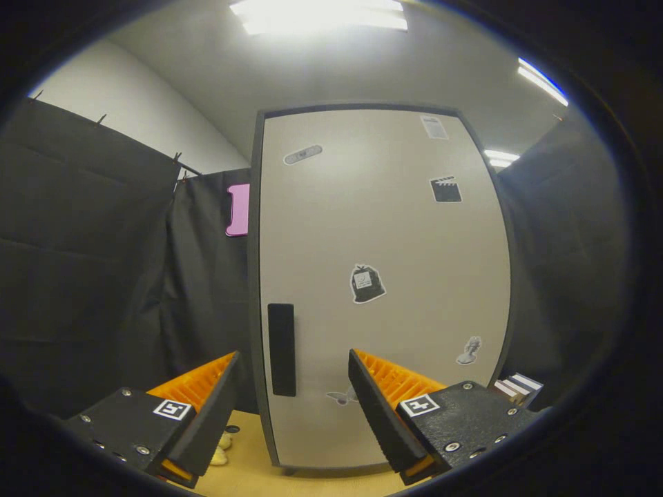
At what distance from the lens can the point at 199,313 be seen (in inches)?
35.17

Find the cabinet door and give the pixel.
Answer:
(382, 277)

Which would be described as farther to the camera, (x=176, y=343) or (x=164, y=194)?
(x=164, y=194)

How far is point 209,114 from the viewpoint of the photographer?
5.908 ft

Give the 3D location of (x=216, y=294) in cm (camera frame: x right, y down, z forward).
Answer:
(-53.7, 24.8, 94.7)

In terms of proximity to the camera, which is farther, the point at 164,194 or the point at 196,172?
the point at 196,172

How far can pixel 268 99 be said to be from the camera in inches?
70.11

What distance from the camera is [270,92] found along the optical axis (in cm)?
166.8

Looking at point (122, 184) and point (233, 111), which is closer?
point (122, 184)

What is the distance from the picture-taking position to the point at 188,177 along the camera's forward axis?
1.229m

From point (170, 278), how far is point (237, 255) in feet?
1.268

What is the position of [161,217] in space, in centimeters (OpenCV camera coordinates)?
(-95.0, -22.0, 100.6)

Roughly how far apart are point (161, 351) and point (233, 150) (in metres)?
2.655

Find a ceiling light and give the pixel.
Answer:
[320,15]

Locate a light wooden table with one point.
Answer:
(258, 476)

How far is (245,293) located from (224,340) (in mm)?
282

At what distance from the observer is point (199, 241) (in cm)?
104.8

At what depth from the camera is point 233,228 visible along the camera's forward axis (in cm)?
110.8

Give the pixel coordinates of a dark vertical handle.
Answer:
(281, 348)

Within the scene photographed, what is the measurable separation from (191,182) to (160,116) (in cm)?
90.6

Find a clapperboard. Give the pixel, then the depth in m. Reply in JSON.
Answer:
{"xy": [445, 189], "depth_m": 0.264}

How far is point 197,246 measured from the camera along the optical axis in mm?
1033
